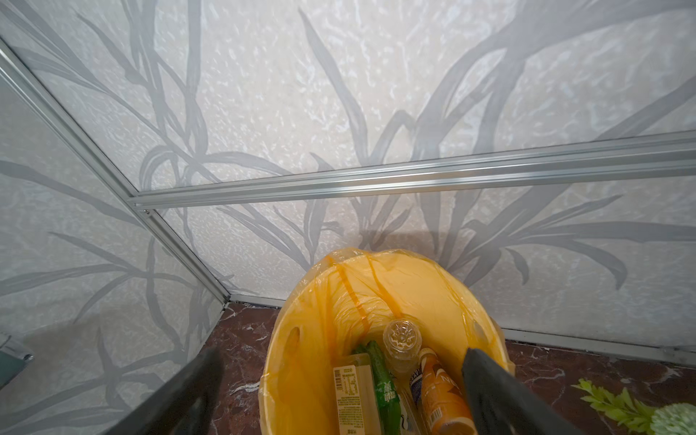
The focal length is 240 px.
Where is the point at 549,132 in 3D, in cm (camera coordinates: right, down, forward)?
(24.9, -9.6, 28.9)

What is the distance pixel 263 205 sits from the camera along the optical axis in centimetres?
51.9

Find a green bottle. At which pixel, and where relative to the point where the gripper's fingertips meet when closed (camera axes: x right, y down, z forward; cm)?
[380,380], offset (7.2, 20.4, 31.8)

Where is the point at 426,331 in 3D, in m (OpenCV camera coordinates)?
(0.151, 0.180, 0.418)

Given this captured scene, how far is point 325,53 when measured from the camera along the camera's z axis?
0.992 feet

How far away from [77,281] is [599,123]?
92.1 cm

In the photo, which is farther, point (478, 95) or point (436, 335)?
point (436, 335)

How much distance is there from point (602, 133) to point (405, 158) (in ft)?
0.709

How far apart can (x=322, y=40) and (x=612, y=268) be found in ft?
1.731

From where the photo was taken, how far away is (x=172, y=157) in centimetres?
50.2

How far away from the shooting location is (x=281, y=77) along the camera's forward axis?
0.337 meters

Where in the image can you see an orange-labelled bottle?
(438, 396)

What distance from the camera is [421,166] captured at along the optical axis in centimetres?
34.4

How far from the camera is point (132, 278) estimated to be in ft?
2.040

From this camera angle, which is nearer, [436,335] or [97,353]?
[436,335]

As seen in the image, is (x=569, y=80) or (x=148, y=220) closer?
(x=569, y=80)

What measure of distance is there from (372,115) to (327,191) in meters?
0.130

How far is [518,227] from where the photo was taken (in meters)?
0.381

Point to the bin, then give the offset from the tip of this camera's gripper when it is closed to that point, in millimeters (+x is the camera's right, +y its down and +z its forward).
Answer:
(281,361), offset (-71, 118, 215)

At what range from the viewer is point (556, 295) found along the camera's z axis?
0.443m

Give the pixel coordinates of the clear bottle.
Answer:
(401, 338)
